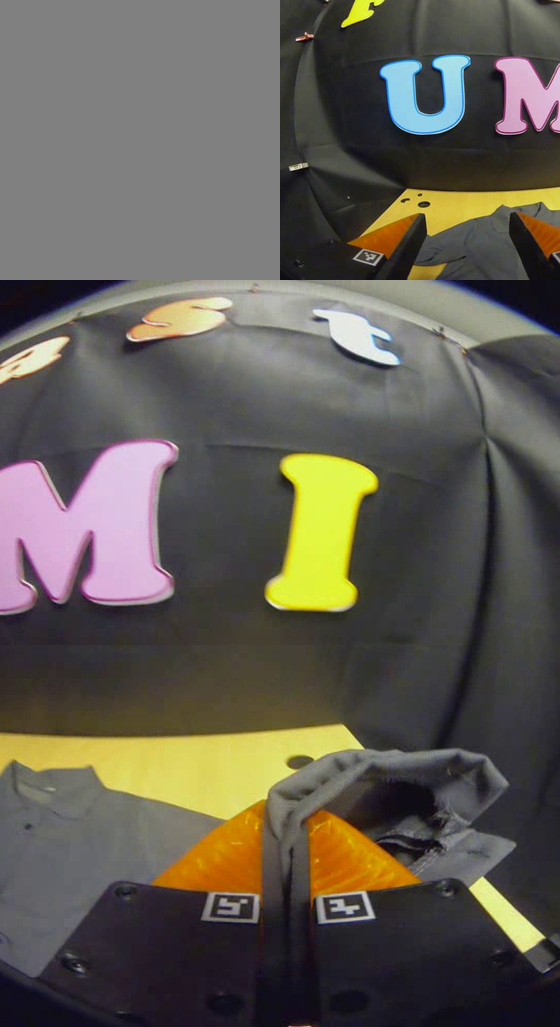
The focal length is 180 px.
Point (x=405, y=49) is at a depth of 587 mm.
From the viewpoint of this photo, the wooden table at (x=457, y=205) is 636 mm away.
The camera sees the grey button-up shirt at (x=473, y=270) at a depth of 292 mm.
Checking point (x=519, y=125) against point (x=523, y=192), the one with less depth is point (x=519, y=125).
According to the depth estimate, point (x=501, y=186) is 672 mm from the camera.
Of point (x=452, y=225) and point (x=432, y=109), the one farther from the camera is point (x=432, y=109).
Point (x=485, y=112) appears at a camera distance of 572 mm.
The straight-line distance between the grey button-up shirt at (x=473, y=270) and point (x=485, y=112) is 561 mm.
